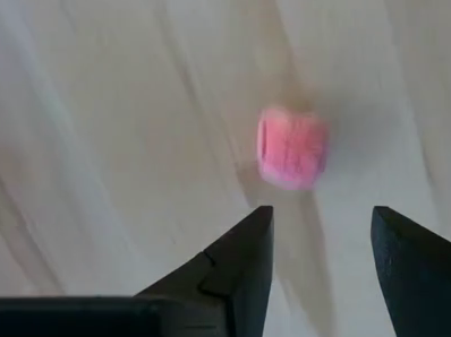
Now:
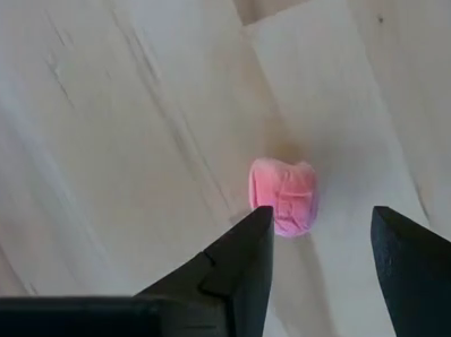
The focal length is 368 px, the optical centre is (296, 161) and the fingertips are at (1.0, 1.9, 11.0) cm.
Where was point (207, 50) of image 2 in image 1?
out of view
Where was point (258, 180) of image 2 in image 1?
[269, 129]
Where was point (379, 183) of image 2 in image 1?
[388, 148]
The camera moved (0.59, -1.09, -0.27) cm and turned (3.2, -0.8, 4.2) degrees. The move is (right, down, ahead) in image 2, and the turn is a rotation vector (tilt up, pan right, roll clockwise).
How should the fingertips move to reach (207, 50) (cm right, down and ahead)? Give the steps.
Match in image 1: out of view, so can't triangulate
Depth by eye: about 15.0 cm
Right of the camera = (x - centre x) * depth / focal length = (207 - 296) * 15.0 / 368 = -3.6 cm
Down from the camera = (y - centre y) * depth / focal length = (50 - 161) * 15.0 / 368 = -4.5 cm
From the fingertips = (right, down, depth) - fingertips = (-3.6, -4.5, 15.0) - (1.0, 1.9, 11.0) = (-4.6, -6.4, 4.0) cm
Between the fingers? no
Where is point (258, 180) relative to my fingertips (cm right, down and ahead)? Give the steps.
Match in image 1: (269, 129)
Lens distortion: small
Corrected for the turn = (269, 129) rotated by (-3.2, 0.8, -4.2) degrees = (273, 151)
Shift in y = 151 - 180 = -29 px
Pixels from centre = 151 - 161 = -10 px
Depth = (focal length * move down - pixels from centre * move ahead) / shift = (368 * (-1.09) - (-10) * (-0.27)) / (-29) = (-401.12 - 2.7) / (-29) = -403.82 / (-29) = 13.9 cm
Right of the camera = (x - centre x) * depth / focal length = (258 - 296) * 13.9 / 368 = -1.4 cm
Down from the camera = (y - centre y) * depth / focal length = (180 - 161) * 13.9 / 368 = 0.7 cm
From the fingertips = (right, down, depth) - fingertips = (-1.4, 0.7, 13.9) - (1.0, 1.9, 11.0) = (-2.4, -1.2, 2.9) cm
Between the fingers? no
